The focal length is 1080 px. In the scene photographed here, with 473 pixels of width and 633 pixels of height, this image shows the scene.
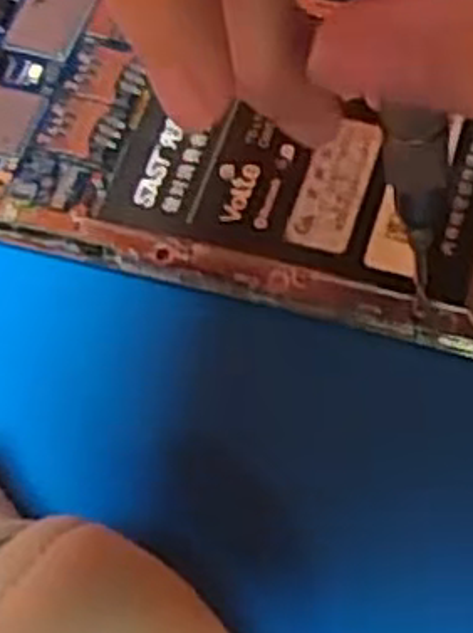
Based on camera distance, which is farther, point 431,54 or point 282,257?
point 282,257

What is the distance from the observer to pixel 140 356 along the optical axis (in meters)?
0.205

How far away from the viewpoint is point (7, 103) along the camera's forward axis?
22.4 cm

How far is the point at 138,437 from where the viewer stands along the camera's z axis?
19.8 cm

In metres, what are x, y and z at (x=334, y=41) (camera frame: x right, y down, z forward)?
(0.012, -0.035, 0.136)

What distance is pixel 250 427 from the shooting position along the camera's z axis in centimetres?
19.6

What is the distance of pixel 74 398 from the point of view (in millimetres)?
204

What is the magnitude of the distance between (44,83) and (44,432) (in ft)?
0.238

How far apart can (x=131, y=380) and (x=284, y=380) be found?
2.8 centimetres

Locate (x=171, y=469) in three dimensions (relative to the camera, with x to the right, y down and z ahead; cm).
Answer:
(-1.1, 2.7, 19.4)

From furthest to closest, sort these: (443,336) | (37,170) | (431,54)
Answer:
(37,170) → (443,336) → (431,54)

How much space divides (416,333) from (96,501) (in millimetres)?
64

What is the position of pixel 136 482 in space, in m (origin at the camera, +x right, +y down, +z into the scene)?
(-0.017, 0.029, 0.194)

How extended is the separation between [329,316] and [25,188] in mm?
65

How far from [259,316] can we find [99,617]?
0.074 meters

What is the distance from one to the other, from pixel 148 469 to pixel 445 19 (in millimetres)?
98

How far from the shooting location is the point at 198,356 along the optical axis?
0.202 meters

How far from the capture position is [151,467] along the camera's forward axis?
19.5 cm

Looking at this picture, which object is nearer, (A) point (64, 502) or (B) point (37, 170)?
(A) point (64, 502)

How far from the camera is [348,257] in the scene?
8.01 inches

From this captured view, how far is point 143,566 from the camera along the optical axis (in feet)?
0.495

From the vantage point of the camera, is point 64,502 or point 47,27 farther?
point 47,27

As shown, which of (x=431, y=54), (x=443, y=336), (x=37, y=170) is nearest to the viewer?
(x=431, y=54)
